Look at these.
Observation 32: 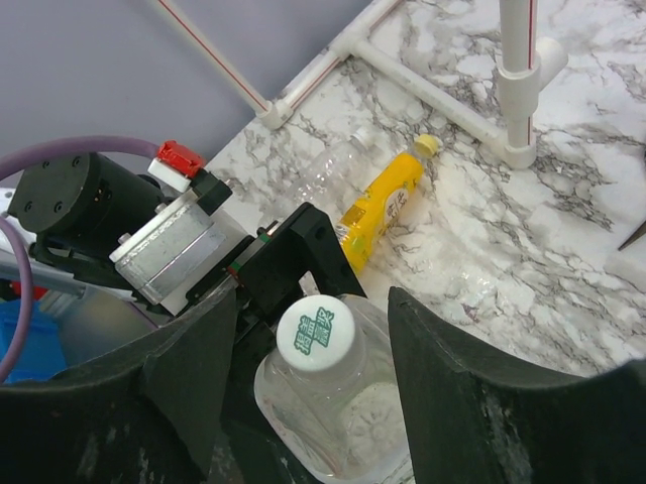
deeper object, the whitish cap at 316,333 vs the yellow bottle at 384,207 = yellow bottle
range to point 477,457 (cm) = 6.3
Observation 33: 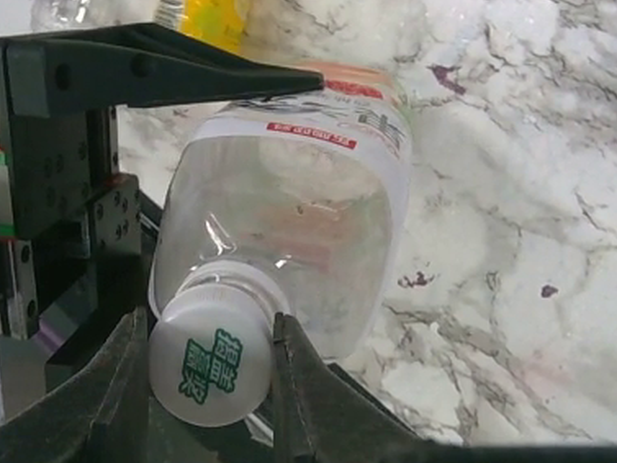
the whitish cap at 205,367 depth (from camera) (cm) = 13.6
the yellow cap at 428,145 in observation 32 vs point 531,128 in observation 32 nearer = point 531,128 in observation 32
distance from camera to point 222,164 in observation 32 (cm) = 73.9
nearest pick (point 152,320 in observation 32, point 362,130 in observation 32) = point 362,130 in observation 32
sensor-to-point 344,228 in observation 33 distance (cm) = 18.9
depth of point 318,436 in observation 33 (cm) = 7.8
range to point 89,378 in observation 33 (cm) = 9.9
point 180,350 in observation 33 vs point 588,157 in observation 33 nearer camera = point 180,350 in observation 33
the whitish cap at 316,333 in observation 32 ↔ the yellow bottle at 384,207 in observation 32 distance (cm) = 36.0
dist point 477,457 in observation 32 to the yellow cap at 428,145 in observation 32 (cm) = 49.8
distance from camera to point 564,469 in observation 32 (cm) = 4.3
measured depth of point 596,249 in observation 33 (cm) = 39.9
